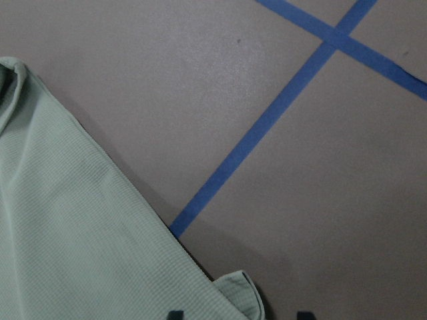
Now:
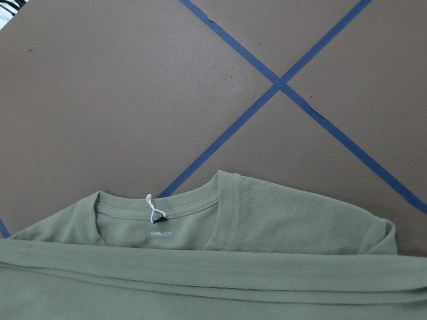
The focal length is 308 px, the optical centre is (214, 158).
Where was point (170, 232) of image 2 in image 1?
out of view
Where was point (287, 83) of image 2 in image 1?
[351, 35]
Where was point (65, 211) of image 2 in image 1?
out of view
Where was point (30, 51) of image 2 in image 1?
out of view
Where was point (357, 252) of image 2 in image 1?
out of view
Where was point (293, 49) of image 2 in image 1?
out of view
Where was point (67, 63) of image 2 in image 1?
out of view
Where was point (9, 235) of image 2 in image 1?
out of view
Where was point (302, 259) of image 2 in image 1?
out of view
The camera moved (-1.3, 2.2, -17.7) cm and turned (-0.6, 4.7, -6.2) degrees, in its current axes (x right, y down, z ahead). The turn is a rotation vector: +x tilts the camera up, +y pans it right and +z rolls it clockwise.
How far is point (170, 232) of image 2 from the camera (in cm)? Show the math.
Same point in image 1: out of view, so can't triangulate
Depth ≈ 35.9 cm
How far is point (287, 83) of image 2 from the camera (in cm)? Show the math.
Same point in image 1: (351, 35)
Lens distortion: small
Without the rotation = (351, 35) rotated by (0.6, -4.7, 6.2) degrees = (334, 49)
Shift in x = 334 − 287 = 47 px
Pixels from centre = 334 − 214 = 120 px
Depth = (focal length × move right − pixels from centre × move ahead) / shift = (308 × (-1.3) − 120 × (-17.7)) / 47 = (-400.4 − (-2124)) / 47 = 1723.6 / 47 = 36.7 cm
